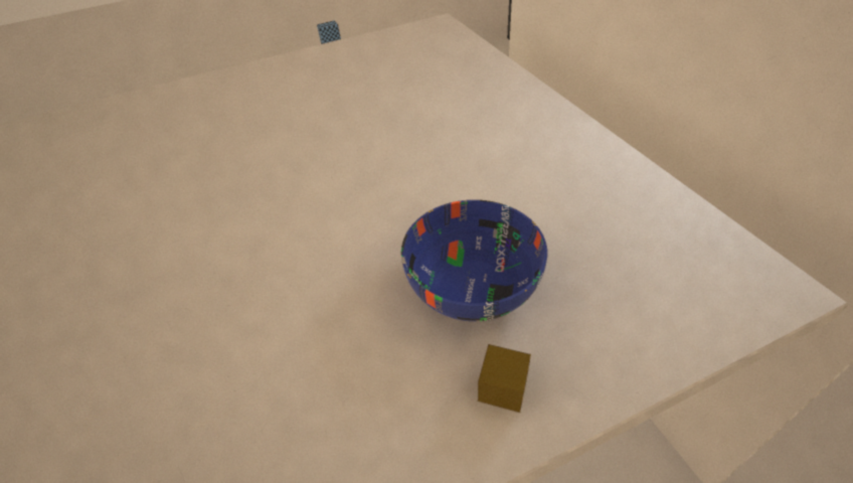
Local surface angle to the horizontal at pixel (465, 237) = 53°
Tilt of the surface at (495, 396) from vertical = 0°
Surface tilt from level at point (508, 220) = 79°
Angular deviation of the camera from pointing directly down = 45°
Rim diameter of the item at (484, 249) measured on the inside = 14.4 centimeters
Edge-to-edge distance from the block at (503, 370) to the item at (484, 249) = 2.7 centimeters
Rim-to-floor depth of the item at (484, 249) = 6.3 centimeters
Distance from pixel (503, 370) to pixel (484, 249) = 17.6 centimeters
